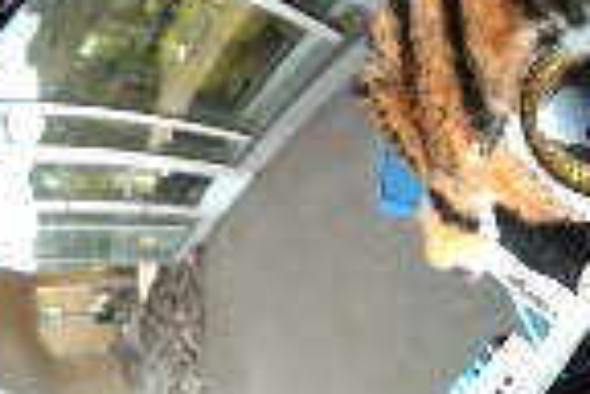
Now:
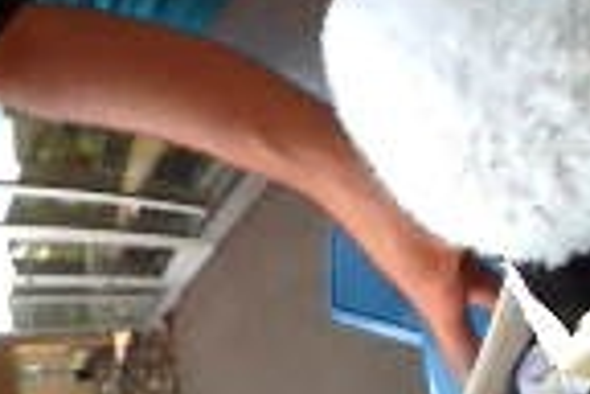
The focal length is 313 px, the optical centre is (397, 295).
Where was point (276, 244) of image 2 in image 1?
[317, 173]
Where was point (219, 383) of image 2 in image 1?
[248, 311]
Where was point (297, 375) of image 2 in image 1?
[328, 296]
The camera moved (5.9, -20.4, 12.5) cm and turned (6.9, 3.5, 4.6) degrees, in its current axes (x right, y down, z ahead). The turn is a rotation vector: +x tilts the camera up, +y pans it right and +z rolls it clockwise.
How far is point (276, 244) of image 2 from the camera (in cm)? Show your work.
Match in image 1: (317, 173)
Lens distortion: too large to triangulate
Depth by eye ≈ 198.7 cm
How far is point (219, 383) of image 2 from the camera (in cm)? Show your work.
Match in image 1: (248, 311)
Lens distortion: too large to triangulate
Depth by eye ≈ 258.0 cm
